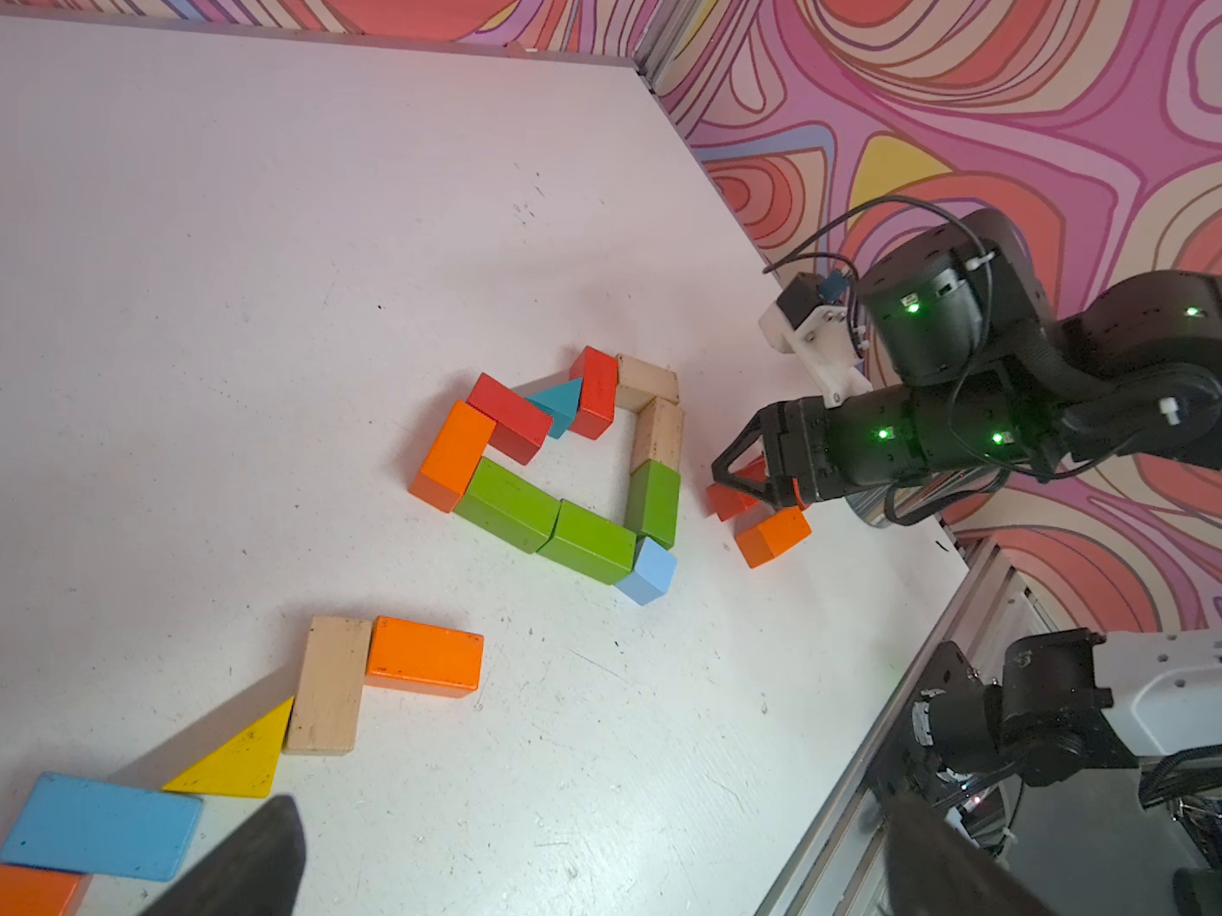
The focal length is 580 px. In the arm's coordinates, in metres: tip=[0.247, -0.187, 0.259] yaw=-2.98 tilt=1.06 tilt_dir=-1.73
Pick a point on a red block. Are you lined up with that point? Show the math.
Red block: at (521, 422)
Where the gripper would land if lowered vertically: (339, 842)
Offset right in the picture ≈ 0.069 m
Offset up in the picture ≈ 0.236 m
Picture right, in the arm's axes = (cos(yaw), sin(yaw)) = (cos(-2.98), sin(-2.98)) = (-0.987, -0.161)
Picture up, in the arm's axes = (-sin(yaw), cos(yaw)) = (0.161, -0.987)
Move = offset right × picture right + offset up × picture up = 0.069 × (-0.987, -0.161) + 0.236 × (0.161, -0.987) = (-0.030, -0.244) m
New position = tip + move = (0.247, -0.187) + (-0.030, -0.244) = (0.217, -0.431) m
Distance to move = √((-0.030)² + (-0.244)²) = 0.246 m
Lined up (within 0.02 m)? 0.246 ≥ 0.02, so no
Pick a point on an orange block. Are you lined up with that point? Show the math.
Orange block: at (23, 903)
Where the gripper would land if lowered vertically: (339, 842)
Offset right in the picture ≈ -0.108 m
Offset up in the picture ≈ -0.019 m
Picture right, in the arm's axes = (cos(yaw), sin(yaw)) = (cos(-2.98), sin(-2.98)) = (-0.987, -0.161)
Picture up, in the arm's axes = (-sin(yaw), cos(yaw)) = (0.161, -0.987)
Move = offset right × picture right + offset up × picture up = -0.108 × (-0.987, -0.161) + (-0.019) × (0.161, -0.987) = (0.104, 0.036) m
New position = tip + move = (0.247, -0.187) + (0.104, 0.036) = (0.351, -0.151) m
Distance to move = √(0.104² + 0.036²) = 0.110 m
Lined up (within 0.02 m)? 0.110 ≥ 0.02, so no
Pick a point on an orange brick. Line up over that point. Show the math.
Orange brick: at (463, 439)
Where the gripper would land if lowered vertically: (339, 842)
Offset right in the picture ≈ 0.030 m
Offset up in the picture ≈ 0.211 m
Picture right, in the arm's axes = (cos(yaw), sin(yaw)) = (cos(-2.98), sin(-2.98)) = (-0.987, -0.161)
Picture up, in the arm's axes = (-sin(yaw), cos(yaw)) = (0.161, -0.987)
Move = offset right × picture right + offset up × picture up = 0.030 × (-0.987, -0.161) + 0.211 × (0.161, -0.987) = (0.004, -0.213) m
New position = tip + move = (0.247, -0.187) + (0.004, -0.213) = (0.251, -0.400) m
Distance to move = √(0.004² + (-0.213)²) = 0.213 m
Lined up to begin with (within 0.02 m)? 0.213 ≥ 0.02, so no
